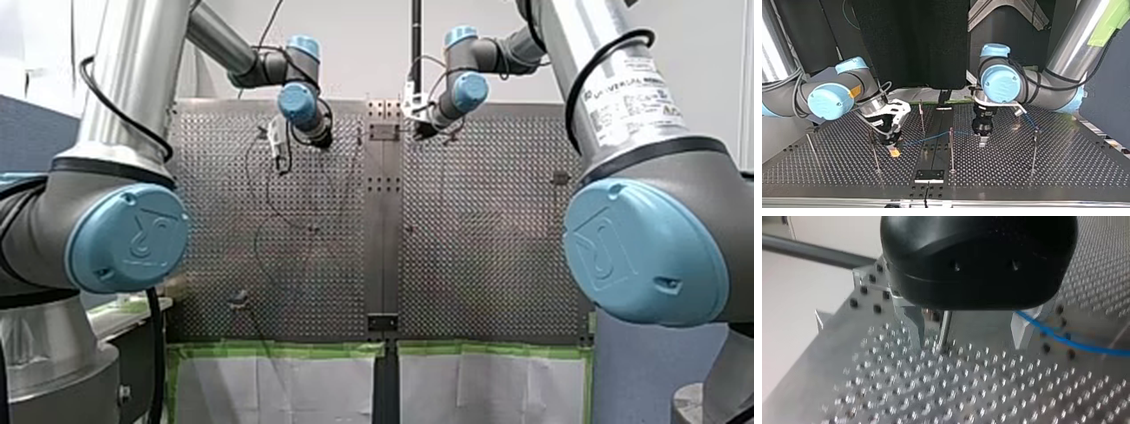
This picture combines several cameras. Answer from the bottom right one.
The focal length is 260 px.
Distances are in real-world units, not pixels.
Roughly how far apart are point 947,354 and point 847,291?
4.328 feet

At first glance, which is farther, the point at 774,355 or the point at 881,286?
the point at 774,355

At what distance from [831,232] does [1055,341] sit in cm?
168.6

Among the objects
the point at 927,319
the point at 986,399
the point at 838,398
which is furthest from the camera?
the point at 927,319

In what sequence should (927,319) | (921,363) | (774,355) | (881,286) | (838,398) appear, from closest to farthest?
(838,398) < (921,363) < (927,319) < (881,286) < (774,355)

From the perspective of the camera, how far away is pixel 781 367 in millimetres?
1070

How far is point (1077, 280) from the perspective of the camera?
46.7 centimetres

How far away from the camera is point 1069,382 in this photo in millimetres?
291

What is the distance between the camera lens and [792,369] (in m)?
0.249

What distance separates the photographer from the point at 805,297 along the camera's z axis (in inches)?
54.24

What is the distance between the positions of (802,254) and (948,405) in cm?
39.2

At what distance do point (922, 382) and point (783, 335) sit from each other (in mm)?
1159

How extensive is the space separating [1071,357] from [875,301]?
252mm

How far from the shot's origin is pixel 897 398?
24.4cm

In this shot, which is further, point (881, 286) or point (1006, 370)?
point (881, 286)

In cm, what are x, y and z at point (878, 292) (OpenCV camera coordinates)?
(-9.4, -4.5, 35.7)

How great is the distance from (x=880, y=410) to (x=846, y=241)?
167.5 cm

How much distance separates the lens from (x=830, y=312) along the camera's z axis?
33.9cm

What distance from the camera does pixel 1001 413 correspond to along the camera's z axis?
24.9 cm

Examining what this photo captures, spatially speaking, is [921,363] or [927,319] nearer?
[921,363]

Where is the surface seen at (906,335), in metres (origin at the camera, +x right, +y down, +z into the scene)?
(-0.048, 0.011, 0.305)

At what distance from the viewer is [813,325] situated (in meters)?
1.248

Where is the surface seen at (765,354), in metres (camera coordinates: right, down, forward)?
(-0.760, 0.119, 1.102)
